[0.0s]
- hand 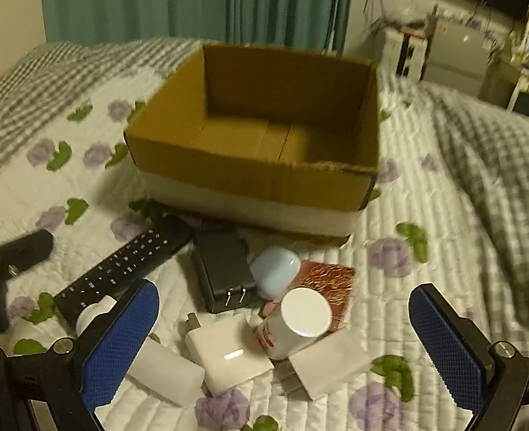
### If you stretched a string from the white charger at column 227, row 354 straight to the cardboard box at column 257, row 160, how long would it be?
5.6 inches

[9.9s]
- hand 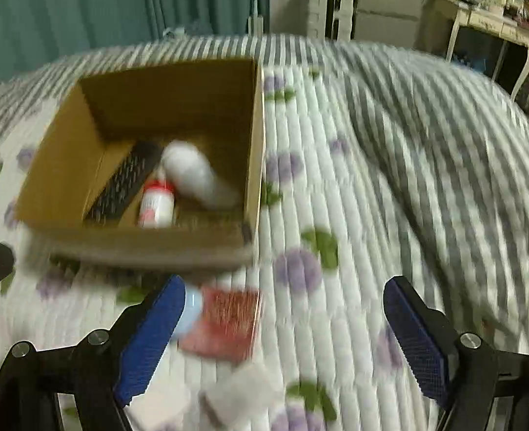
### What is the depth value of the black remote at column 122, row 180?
12.7 inches

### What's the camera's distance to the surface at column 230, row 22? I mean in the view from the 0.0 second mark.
78.0 inches

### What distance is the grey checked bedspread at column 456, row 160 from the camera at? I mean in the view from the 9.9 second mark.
10.0 inches

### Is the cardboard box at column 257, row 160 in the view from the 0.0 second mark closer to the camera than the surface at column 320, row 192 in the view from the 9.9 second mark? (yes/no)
Yes

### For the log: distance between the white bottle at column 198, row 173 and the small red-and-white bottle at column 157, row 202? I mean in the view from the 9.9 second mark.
2.1 inches

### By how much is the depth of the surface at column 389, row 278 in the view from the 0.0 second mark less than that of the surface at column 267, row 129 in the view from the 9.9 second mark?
4.6 inches

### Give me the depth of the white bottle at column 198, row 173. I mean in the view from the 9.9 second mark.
12.0 inches

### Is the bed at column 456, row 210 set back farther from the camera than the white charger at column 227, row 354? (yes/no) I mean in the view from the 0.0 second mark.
Yes

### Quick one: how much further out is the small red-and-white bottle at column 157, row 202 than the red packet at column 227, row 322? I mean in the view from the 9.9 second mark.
1.6 inches

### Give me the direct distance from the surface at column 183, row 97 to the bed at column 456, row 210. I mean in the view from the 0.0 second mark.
13.3 inches

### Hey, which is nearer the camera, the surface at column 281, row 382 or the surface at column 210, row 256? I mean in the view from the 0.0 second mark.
The surface at column 281, row 382

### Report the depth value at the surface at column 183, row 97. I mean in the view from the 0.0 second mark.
12.9 inches

